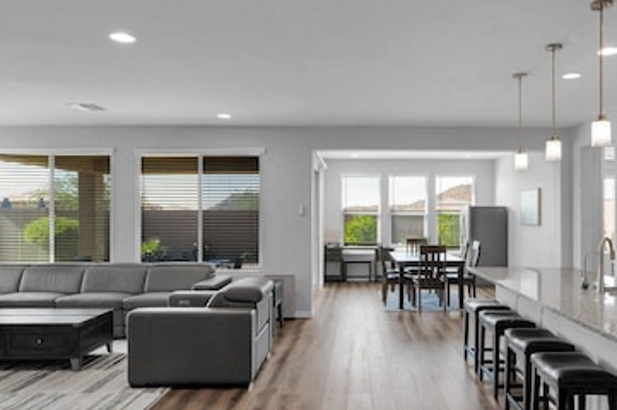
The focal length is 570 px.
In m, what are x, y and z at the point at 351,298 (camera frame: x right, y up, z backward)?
(0.75, -1.58, -9.48)

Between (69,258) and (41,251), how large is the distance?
39 cm

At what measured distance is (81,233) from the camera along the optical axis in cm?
821

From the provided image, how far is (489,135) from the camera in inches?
298

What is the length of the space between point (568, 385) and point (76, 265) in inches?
248

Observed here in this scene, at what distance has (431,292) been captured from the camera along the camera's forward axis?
9.93 meters

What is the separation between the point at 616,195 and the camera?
6.14 meters

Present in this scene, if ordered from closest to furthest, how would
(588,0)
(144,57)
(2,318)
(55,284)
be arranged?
(588,0), (144,57), (2,318), (55,284)

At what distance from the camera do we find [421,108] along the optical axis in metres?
6.36

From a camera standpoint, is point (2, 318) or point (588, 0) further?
point (2, 318)

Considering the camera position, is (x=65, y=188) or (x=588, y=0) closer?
(x=588, y=0)

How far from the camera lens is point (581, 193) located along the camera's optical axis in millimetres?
7185

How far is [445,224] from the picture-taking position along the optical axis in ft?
39.0

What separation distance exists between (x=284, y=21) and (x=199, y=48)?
0.94 m

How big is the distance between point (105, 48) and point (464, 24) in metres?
2.62

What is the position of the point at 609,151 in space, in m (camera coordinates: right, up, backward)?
(4.36, 0.78, -7.77)

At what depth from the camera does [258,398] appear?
431 centimetres

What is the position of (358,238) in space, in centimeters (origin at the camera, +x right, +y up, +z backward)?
(110, -72, -1212)

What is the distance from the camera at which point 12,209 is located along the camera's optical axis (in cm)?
835

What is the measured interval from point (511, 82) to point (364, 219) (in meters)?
7.22

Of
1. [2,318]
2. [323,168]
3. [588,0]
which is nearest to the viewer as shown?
[588,0]

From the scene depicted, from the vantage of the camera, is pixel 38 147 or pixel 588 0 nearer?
pixel 588 0

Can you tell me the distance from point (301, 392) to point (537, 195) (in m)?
5.73
